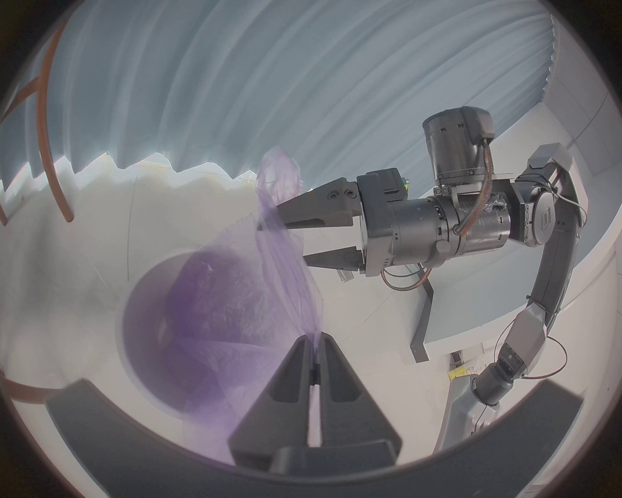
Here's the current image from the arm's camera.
the point at 405,165 depth (from camera) - 101.6 centimetres
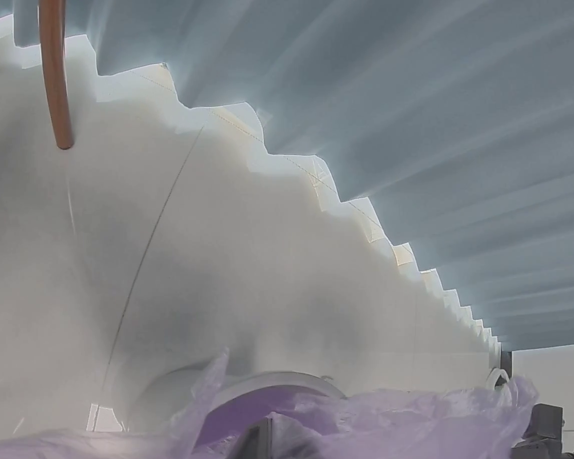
the point at 214,156 depth (from camera) - 50.9 centimetres
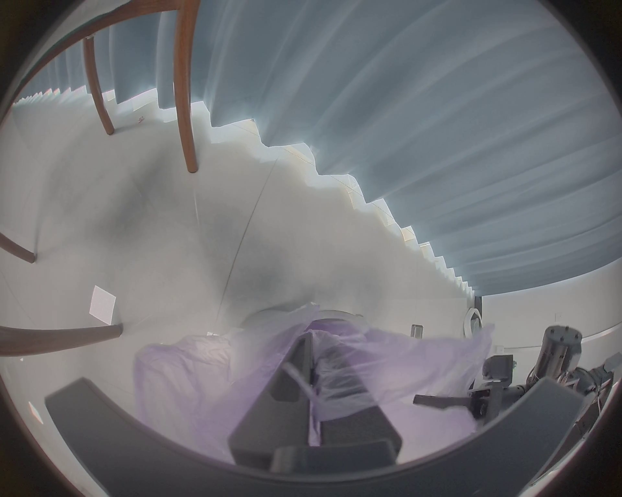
the point at 450,272 depth (from camera) - 102.7 centimetres
